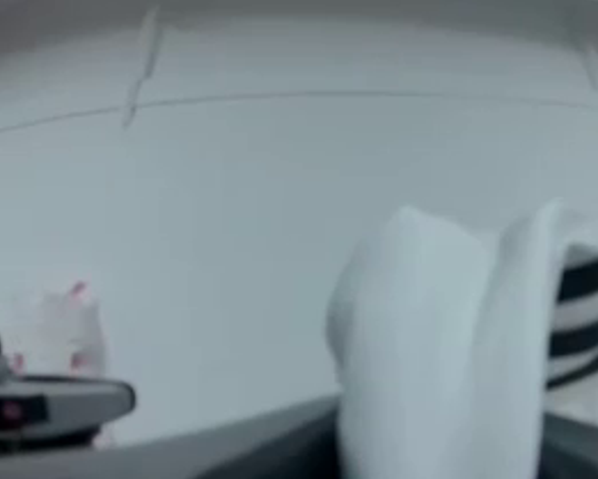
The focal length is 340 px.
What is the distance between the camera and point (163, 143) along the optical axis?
1.503 metres

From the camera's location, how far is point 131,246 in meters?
1.409

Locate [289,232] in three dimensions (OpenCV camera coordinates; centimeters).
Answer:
(-3.6, -2.6, 135.6)

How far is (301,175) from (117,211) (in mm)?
777

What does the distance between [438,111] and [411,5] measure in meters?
0.758

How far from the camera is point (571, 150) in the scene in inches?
52.12

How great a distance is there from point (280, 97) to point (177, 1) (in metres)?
0.971

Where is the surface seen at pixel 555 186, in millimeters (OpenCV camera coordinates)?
(1173, -246, 1287)

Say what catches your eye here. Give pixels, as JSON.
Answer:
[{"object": "clothing", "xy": [454, 317]}]

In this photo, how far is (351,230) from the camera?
133.4 centimetres

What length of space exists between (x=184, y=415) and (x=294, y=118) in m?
1.252

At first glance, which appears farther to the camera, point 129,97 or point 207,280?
point 129,97

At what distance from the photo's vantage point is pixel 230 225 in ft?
4.545

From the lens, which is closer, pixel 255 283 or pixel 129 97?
pixel 255 283

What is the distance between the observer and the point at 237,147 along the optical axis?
146.4 cm

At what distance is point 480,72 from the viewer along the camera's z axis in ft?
4.881

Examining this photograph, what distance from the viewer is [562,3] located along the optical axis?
159.9 cm

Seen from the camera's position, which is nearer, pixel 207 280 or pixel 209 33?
pixel 207 280
